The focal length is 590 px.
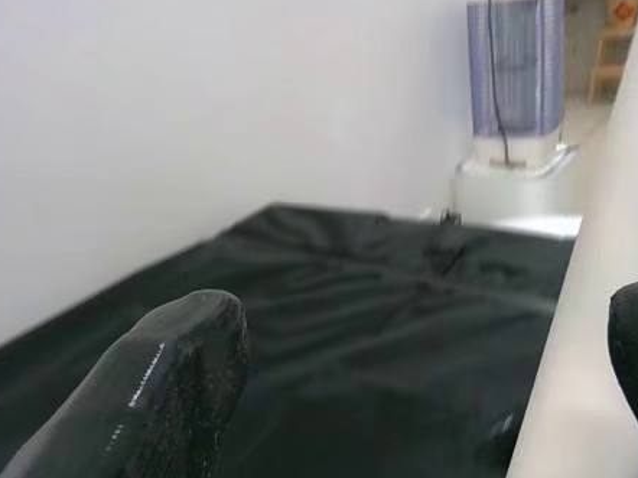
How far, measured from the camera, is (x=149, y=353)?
7.3 centimetres

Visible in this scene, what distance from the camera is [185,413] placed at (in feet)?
0.245

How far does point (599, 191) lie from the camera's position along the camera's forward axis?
159 millimetres

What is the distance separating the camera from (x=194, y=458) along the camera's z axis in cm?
7.6

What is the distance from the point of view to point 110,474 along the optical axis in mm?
59

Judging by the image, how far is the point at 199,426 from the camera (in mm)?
79

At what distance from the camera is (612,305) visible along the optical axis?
0.095 meters

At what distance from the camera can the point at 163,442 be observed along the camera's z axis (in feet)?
0.224

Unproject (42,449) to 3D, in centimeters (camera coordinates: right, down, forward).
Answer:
(-2.8, 2.1, 6.1)

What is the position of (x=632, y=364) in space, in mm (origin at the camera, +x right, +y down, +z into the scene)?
(48, 19, 84)

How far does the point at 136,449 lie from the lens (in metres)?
0.063
